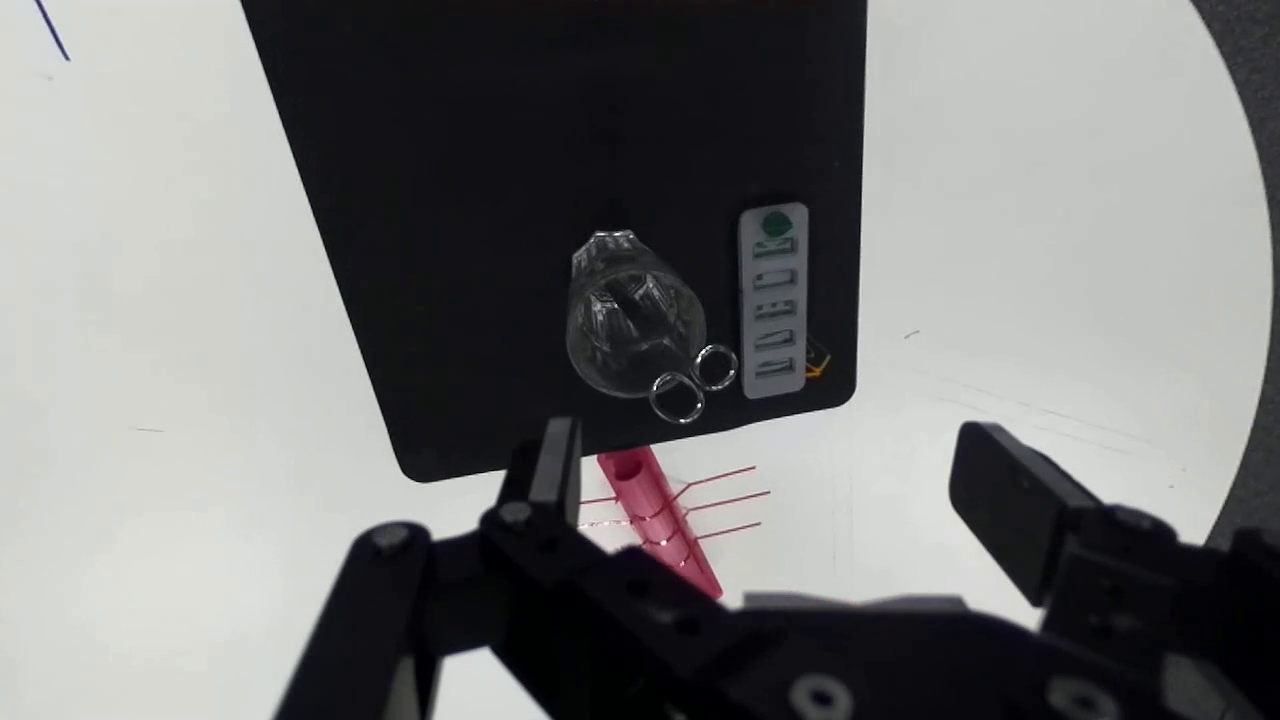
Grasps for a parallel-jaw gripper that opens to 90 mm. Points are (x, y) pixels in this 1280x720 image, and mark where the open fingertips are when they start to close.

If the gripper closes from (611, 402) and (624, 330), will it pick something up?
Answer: Yes

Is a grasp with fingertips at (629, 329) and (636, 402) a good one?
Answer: Yes

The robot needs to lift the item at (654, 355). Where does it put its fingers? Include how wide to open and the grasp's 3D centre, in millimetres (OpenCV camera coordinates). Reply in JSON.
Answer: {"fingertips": [[563, 360], [709, 323]], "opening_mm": 90, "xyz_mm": [4, -10, 408]}

